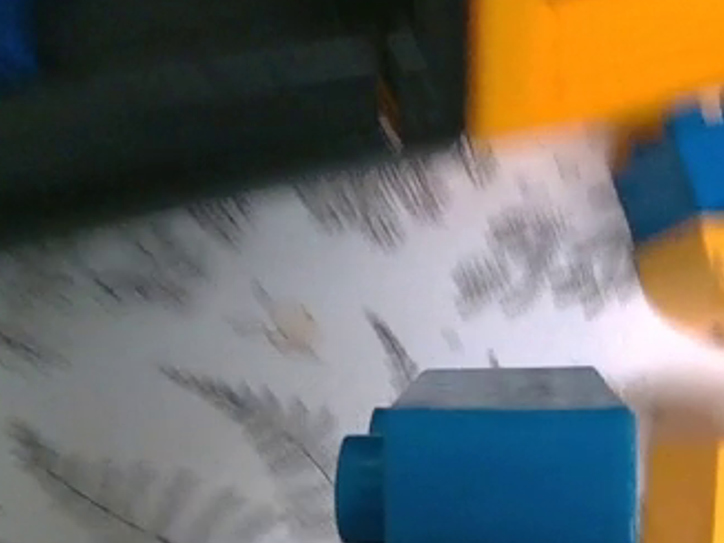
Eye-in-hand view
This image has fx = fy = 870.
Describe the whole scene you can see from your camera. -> Blue and yellow-orange toy bricks are seen close up over a pale surface printed with grey leaf and fern patterns. A large dark object, which looks like part of a bin, fills the upper left. Much of the picture is blurred.
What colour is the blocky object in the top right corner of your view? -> Yellow-orange
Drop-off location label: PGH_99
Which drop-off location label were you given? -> PGH_99
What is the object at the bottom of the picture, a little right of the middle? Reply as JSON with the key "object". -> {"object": "toy building brick"}
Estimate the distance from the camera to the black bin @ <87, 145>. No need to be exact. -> Approximately 6 inches
